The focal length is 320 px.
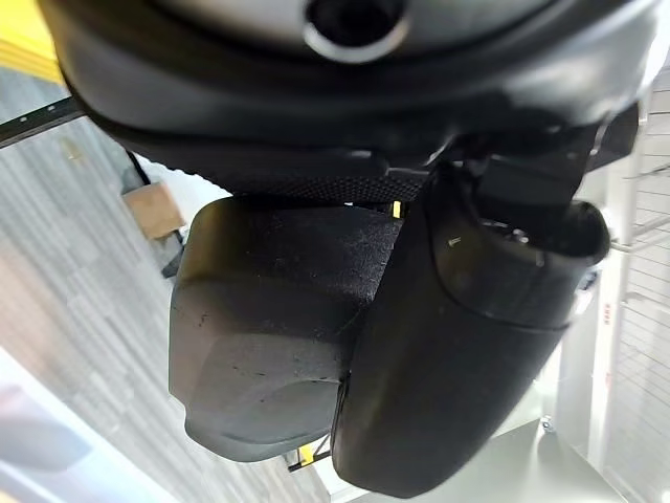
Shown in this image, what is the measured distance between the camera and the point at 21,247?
0.891 m

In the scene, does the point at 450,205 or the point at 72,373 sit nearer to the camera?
the point at 450,205

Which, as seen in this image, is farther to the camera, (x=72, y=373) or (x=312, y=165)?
(x=72, y=373)

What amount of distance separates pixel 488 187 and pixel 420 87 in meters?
0.025

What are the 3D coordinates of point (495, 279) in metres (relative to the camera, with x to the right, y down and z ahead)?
(0.032, 0.003, 0.069)

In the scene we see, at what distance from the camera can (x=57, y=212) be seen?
1068mm

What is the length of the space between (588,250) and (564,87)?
1.37 inches

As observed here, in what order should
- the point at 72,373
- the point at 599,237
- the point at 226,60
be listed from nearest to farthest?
the point at 226,60 → the point at 599,237 → the point at 72,373

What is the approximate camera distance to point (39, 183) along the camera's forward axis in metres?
1.033

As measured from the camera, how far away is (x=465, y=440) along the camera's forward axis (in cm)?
10.5

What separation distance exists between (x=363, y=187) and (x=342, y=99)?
5.4 cm

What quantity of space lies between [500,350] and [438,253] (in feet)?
0.105

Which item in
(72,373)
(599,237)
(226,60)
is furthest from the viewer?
(72,373)

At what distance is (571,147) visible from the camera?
61mm

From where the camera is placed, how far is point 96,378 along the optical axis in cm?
98.0

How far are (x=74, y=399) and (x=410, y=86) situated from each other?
1209 mm

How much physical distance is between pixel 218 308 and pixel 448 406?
0.305ft

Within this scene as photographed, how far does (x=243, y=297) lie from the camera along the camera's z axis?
126 mm

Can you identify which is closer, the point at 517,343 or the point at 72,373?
the point at 517,343

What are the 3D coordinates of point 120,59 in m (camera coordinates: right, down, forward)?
(-0.036, -0.032, 0.050)

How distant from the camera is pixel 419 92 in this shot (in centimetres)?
5.5

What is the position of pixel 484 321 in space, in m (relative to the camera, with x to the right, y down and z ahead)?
(0.033, 0.014, 0.077)

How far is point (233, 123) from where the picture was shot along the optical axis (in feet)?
0.193
